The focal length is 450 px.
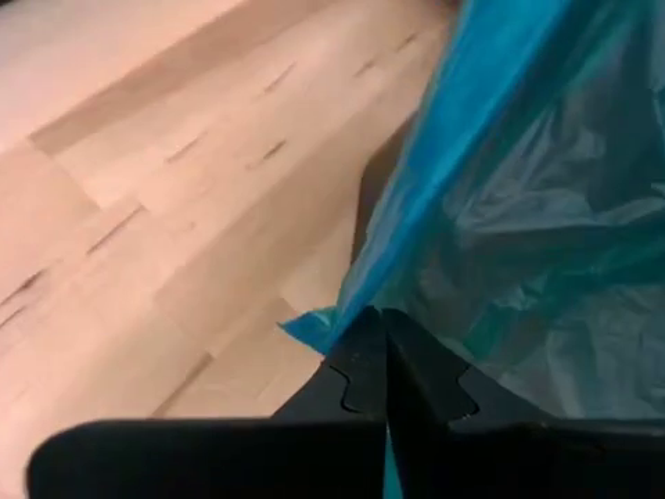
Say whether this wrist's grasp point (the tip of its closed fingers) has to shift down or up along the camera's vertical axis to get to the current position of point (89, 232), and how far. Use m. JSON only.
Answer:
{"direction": "up", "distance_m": 0.028}

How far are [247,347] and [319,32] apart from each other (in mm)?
195

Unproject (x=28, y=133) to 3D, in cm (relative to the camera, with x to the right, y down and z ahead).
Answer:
(-13.6, -5.2, 20.4)

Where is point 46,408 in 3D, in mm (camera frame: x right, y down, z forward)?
(-121, 67, 191)

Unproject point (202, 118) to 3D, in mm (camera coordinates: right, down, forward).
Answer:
(-68, -69, 240)

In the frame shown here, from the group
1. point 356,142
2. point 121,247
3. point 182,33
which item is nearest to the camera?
point 121,247

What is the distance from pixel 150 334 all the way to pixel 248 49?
0.165 meters

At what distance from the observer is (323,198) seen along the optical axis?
0.264 m

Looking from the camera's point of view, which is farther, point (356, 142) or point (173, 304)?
point (356, 142)

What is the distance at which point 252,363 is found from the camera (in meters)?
0.231

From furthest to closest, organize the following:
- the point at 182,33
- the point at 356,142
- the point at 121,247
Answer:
the point at 356,142, the point at 182,33, the point at 121,247

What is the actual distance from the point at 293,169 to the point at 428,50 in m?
0.145

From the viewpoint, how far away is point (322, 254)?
258 mm

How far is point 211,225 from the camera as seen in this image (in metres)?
0.233

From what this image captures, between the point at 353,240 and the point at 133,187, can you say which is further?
the point at 353,240

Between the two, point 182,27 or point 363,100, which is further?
point 363,100

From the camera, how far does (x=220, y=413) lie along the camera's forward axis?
221mm

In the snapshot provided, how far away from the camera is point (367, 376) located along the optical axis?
70 mm

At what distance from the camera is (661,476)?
0.036 m

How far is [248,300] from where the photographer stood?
0.773ft

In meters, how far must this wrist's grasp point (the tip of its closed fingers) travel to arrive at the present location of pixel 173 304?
0.142

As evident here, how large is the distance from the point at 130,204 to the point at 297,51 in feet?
0.440

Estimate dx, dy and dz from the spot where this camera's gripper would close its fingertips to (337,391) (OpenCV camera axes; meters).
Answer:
(-0.012, 0.000, -0.044)

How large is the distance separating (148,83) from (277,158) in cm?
7.5

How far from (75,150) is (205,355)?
0.114 metres

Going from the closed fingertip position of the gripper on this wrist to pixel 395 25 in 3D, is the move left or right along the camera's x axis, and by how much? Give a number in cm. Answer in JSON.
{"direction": "right", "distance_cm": 3.0}

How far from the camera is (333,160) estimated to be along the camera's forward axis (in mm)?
270
